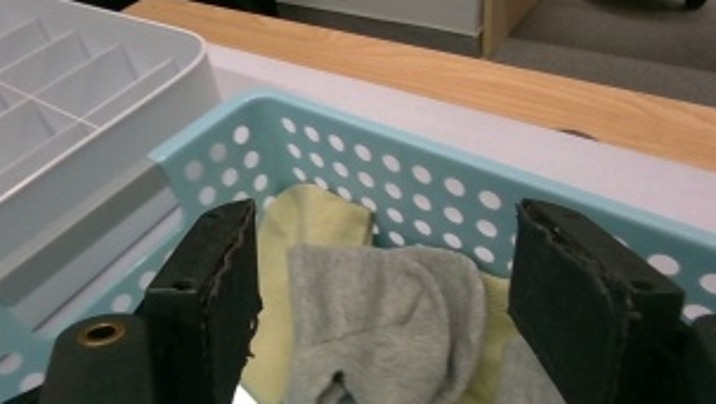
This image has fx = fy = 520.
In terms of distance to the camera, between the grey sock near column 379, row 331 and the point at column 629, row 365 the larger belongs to the grey sock near column 379, row 331.
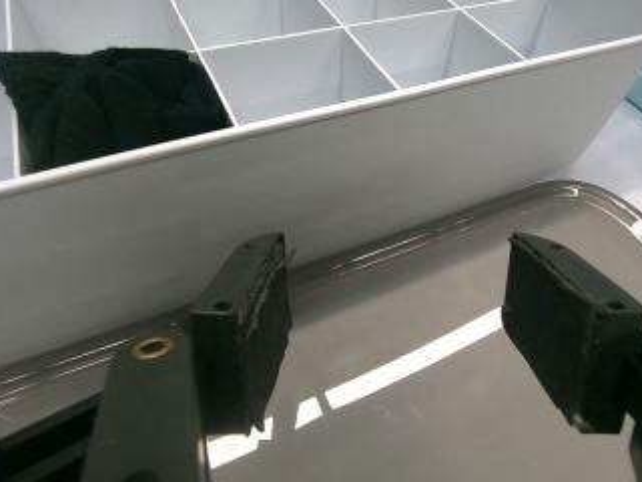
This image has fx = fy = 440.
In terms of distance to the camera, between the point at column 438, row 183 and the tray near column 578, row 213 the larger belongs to the tray near column 578, row 213.
